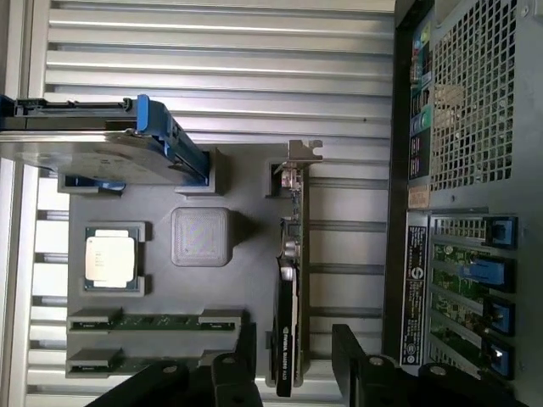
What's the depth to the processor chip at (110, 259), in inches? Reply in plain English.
The processor chip at (110, 259) sits about 11.2 inches away.
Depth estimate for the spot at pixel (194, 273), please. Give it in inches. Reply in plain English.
Depth: 11.8 inches.
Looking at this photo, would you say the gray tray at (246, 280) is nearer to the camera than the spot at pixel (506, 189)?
no
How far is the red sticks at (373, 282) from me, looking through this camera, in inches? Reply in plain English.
I can't find the red sticks in this picture.
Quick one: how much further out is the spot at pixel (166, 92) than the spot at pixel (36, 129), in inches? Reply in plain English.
6.4 inches behind.
